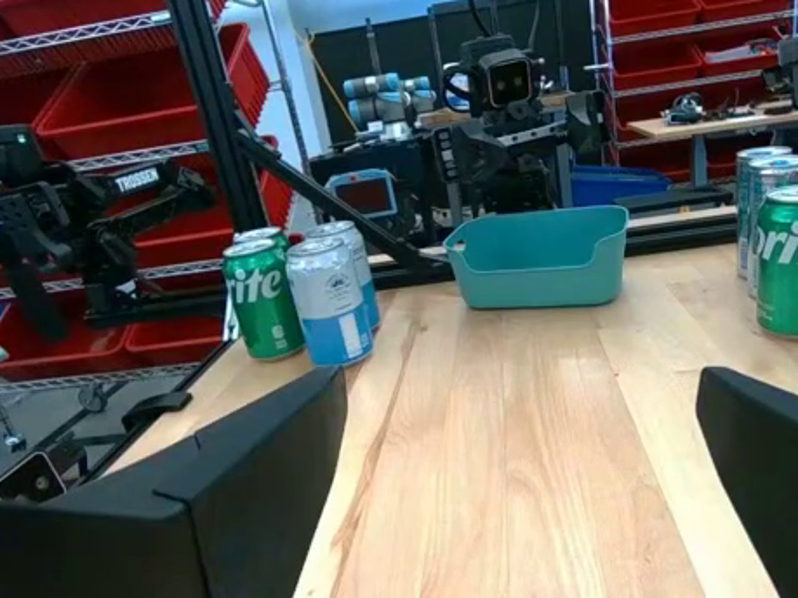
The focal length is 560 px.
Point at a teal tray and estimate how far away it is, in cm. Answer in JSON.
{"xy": [551, 242], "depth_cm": 70.6}
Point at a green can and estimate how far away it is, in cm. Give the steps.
Location: (254, 259)
Edge pixels: (250, 243), (275, 358)
Size in pixels = √((275 − 250)² + (358 − 243)²) = 118 px
Real size ≈ 12.4 cm
Depth = focal length × real size ÷ size in pixels = 560 × 12.4 ÷ 118 = 58.8 cm
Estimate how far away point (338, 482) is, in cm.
39.0
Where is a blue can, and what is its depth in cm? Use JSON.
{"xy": [339, 230], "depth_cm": 58.4}
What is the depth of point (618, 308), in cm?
59.5
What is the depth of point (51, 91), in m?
1.333
